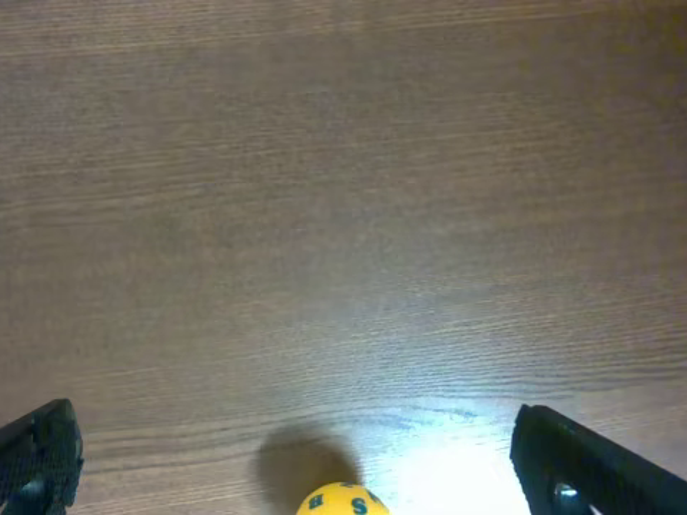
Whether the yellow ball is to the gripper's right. yes
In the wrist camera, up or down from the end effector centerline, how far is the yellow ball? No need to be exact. Shift 18 cm down to line up.
